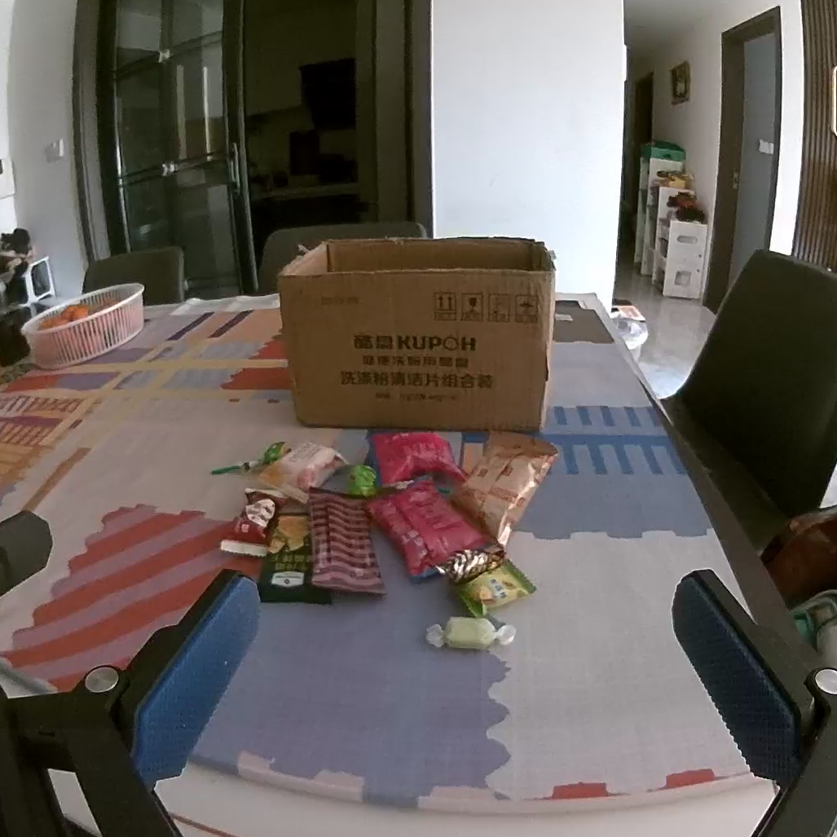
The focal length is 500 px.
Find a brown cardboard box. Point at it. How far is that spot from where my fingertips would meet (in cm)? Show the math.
Where the fingertips would meet: at (471, 561), depth ≈ 12.9 cm
Brown cardboard box: at (398, 334), depth ≈ 40.9 cm
Ahead = object depth - fingertip depth = 40.9 - 12.9 = 28.0 cm
Right of the fingertips ≈ -5.8 cm
Down from the fingertips ≈ -10.9 cm
Distance = sqrt(ahead^2 + right^2 + down^2) = sqrt(28.0^2 + (-5.8)^2 + (-10.9)^2) = 30.6 cm
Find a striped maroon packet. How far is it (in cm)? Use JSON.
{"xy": [339, 522], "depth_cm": 32.7}
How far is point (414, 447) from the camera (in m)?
0.381
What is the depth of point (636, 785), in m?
0.176
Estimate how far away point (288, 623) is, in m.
0.269
